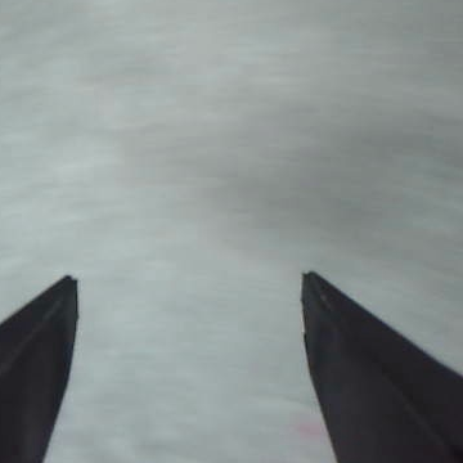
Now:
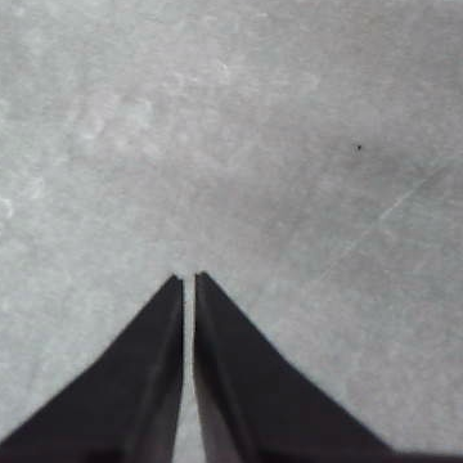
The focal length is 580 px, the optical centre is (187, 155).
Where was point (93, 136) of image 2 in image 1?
[152, 104]
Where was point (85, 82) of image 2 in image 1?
[144, 48]
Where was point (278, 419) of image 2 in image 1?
on the gripper
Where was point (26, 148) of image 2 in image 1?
[83, 114]
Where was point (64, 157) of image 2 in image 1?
[122, 124]
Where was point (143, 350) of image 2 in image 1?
on the gripper
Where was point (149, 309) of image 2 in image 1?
on the gripper
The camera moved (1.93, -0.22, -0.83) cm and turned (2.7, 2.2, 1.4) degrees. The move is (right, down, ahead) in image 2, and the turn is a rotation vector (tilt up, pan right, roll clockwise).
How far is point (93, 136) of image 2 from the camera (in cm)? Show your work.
Match in image 1: (152, 104)
Lens distortion: small
Without the rotation = (152, 104) rotated by (-2.7, -2.2, -1.4) degrees = (129, 132)
Shift in x = 129 - 93 = 36 px
Pixels from centre = 129 - 187 = -58 px
Depth = (focal length * move right - pixels from centre * move ahead) / shift = (580 * 1.93 - (-58) * (-0.83)) / 36 = (1119.4 - 48.14) / 36 = 1071.26 / 36 = 29.8 cm
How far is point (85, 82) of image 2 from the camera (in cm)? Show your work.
Match in image 1: (144, 48)
Lens distortion: small
Without the rotation = (144, 48) rotated by (-2.7, -2.2, -1.4) degrees = (120, 77)
Shift in x = 120 - 85 = 35 px
Pixels from centre = 120 - 187 = -67 px
Depth = (focal length * move right - pixels from centre * move ahead) / shift = (580 * 1.93 - (-67) * (-0.83)) / 35 = (1119.4 - 55.61) / 35 = 1063.79 / 35 = 30.4 cm
